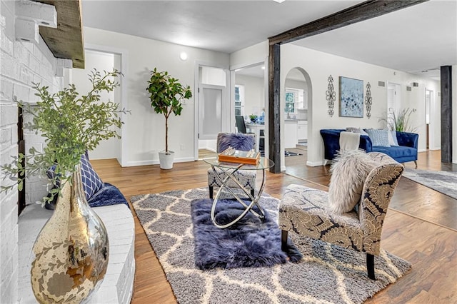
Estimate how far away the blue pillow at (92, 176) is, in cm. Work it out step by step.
Edges: (85, 153), (95, 194)
Actual size ≈ 32.6 cm
Apparent size = √((95 - 85)² + (194 - 153)²) = 42 px
Focal length ≈ 260 px
Distance = focal length × actual size / apparent size = 260 × 32.6 / 42 = 201.8 cm
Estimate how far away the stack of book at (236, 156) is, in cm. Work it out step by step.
Edges: (218, 154), (260, 157)
Actual size ≈ 38.9 cm
Apparent size = √((260 - 218)² + (157 - 154)²) = 42 px
Distance = focal length × actual size / apparent size = 260 × 38.9 / 42 = 240.8 cm
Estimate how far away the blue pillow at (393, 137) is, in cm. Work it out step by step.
Edges: (390, 130), (394, 146)
Actual size ≈ 35.0 cm
Apparent size = √((394 - 390)² + (146 - 130)²) = 16 px
Distance = focal length × actual size / apparent size = 260 × 35.0 / 16 = 568.8 cm
